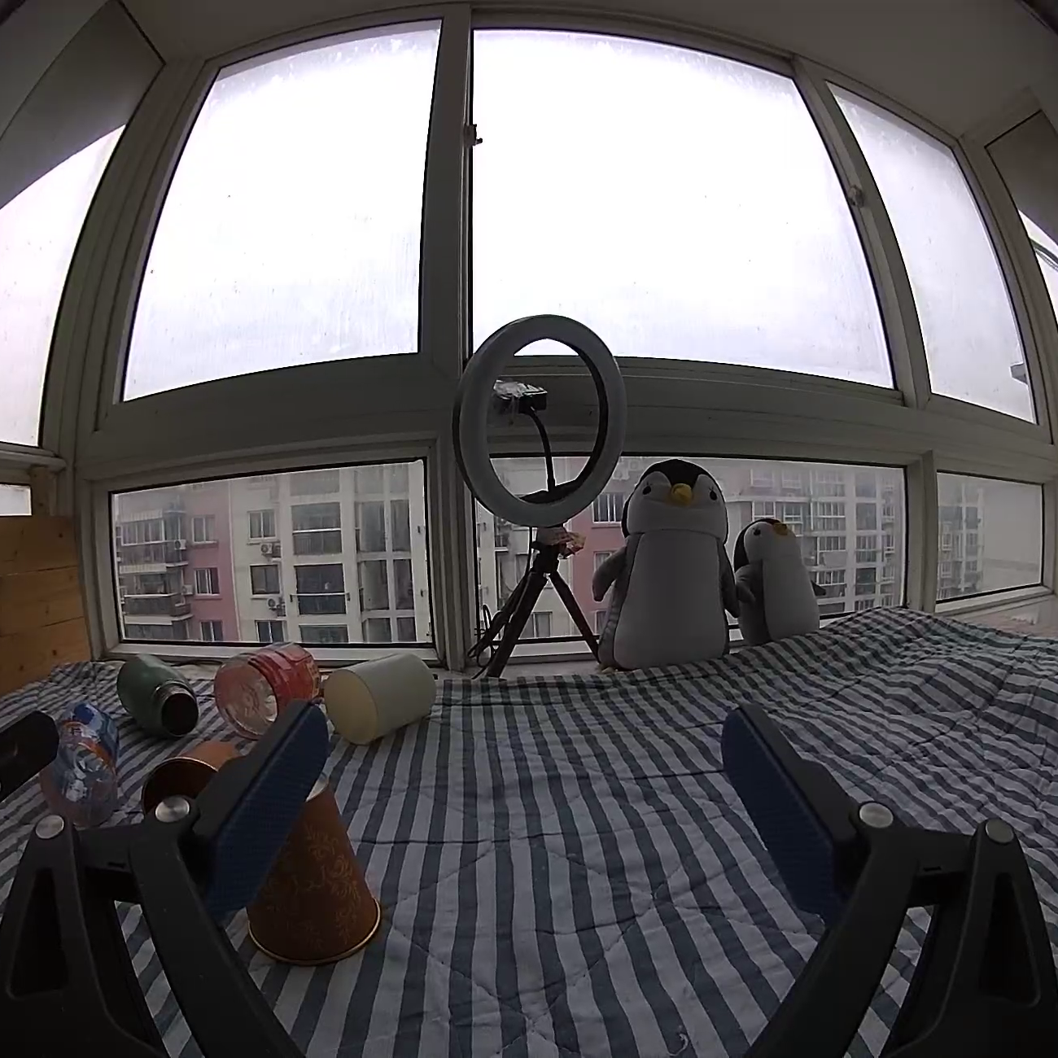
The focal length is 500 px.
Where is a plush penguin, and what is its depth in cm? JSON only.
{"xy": [671, 574], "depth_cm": 64.0}
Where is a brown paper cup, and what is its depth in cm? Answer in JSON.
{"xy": [314, 909], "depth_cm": 16.8}
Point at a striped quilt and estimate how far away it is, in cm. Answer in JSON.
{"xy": [571, 876], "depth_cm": 24.0}
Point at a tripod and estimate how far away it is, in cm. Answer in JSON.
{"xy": [518, 608], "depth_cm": 63.2}
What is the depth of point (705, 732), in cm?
41.9
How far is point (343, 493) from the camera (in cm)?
74.5
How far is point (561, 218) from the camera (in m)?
0.720
